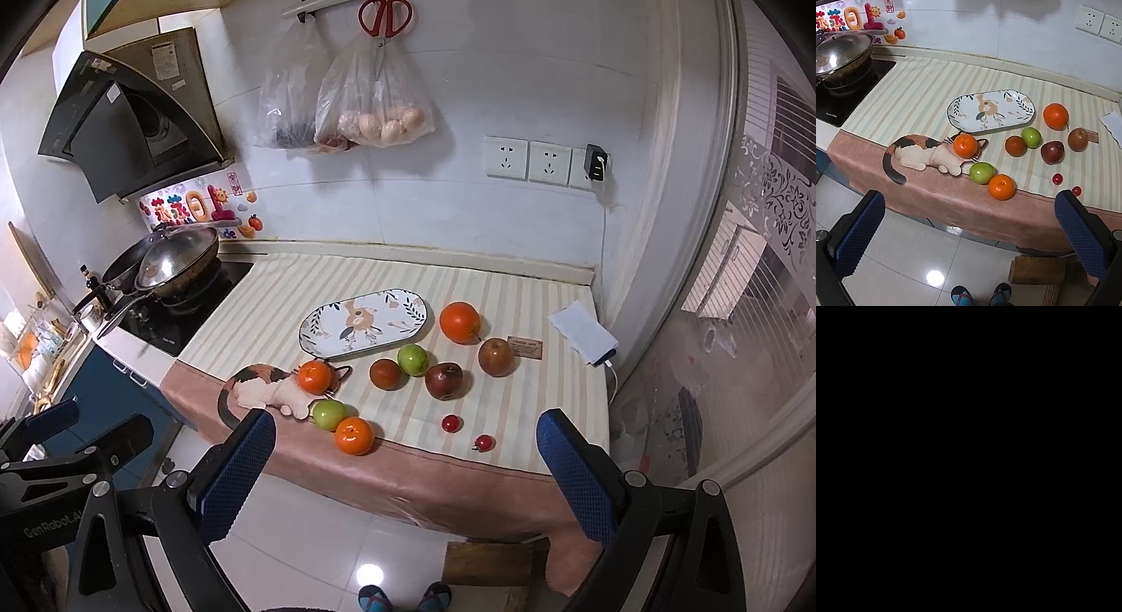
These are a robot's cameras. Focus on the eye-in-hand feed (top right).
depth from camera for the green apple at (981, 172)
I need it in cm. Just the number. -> 48.7
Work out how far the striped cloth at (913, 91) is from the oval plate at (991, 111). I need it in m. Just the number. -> 0.300
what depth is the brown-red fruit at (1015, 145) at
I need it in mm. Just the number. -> 539
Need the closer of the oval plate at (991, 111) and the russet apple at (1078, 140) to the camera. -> russet apple
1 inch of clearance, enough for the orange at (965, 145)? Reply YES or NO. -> NO
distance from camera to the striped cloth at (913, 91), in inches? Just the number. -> 29.2
